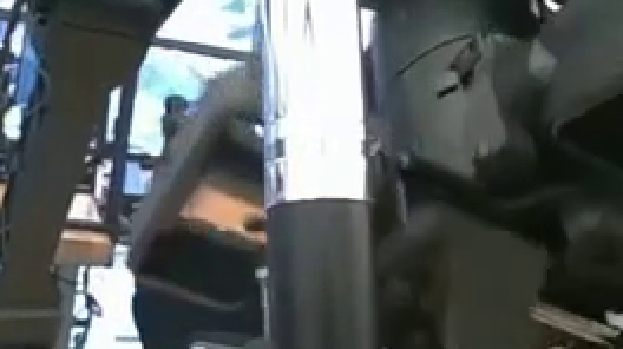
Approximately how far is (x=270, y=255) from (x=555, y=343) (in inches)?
4.81

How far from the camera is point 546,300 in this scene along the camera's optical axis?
186 mm

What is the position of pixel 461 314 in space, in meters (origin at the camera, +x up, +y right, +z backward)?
(-0.028, 0.029, -0.150)

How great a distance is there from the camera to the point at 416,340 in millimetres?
151

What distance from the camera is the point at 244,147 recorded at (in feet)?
0.49

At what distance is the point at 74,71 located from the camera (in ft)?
1.57

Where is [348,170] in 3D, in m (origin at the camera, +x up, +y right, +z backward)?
(0.000, 0.004, -0.091)

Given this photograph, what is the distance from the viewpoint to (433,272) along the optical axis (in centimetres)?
15.1

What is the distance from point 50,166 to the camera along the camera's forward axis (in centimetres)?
51.2

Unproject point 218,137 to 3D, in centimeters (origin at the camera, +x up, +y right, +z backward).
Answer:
(0.7, -1.8, -14.8)

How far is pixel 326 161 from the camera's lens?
91 millimetres

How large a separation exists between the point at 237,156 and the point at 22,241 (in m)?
0.43

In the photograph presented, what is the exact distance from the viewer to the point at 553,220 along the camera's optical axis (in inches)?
6.98

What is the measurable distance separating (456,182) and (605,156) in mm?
33

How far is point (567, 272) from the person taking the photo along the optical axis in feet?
0.59

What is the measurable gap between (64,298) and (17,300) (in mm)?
37
